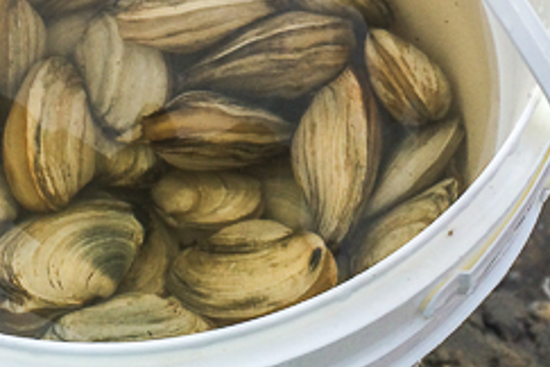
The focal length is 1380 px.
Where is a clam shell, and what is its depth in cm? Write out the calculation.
Position in the image: (338, 152)
Edge pixels: (329, 243), (347, 69)
Size in the image = √((347 - 329)² + (243 - 69)²) = 175 px
Physical size ≈ 4.8 cm
Depth = focal length × physical size / size in the image = 1380 × 4.8 / 175 = 37.9 cm
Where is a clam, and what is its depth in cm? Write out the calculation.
Position in the image: (277, 57)
Edge pixels: (182, 80), (354, 37)
Size in the image = √((354 - 182)² + (80 - 37)²) = 177 px
Physical size ≈ 5.0 cm
Depth = focal length × physical size / size in the image = 1380 × 5.0 / 177 = 39.0 cm
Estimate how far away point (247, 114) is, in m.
0.382
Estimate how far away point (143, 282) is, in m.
0.360
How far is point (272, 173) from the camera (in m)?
0.382
